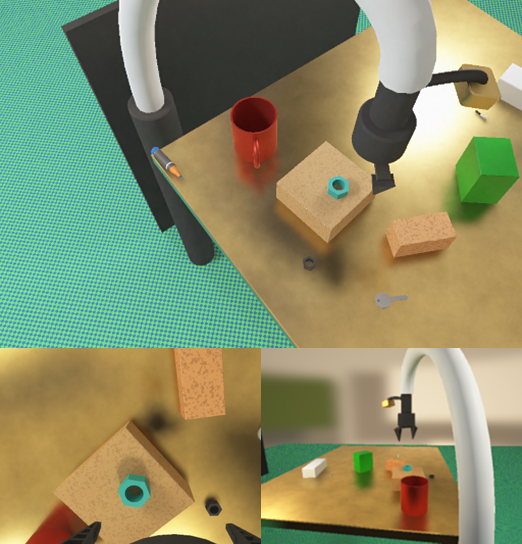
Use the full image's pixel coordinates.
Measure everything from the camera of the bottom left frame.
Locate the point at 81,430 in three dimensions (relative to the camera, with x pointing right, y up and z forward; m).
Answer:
(-0.065, 0.021, 0.320)

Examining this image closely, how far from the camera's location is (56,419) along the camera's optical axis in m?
0.32

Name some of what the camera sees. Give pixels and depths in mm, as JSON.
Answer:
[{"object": "box", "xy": [108, 476], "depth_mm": 277}, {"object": "nut", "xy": [132, 498], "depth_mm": 271}]

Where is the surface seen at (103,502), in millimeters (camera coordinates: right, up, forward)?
(-33, -69, 286)

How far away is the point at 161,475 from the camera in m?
0.27

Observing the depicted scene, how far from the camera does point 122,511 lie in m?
0.29

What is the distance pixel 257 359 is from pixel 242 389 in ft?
0.13

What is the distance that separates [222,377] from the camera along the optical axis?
23.9 cm

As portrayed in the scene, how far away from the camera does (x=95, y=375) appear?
299 millimetres

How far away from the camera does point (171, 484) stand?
0.27m

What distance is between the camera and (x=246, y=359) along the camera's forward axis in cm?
27.6

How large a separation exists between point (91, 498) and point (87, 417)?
10.6cm

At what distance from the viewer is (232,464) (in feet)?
1.02
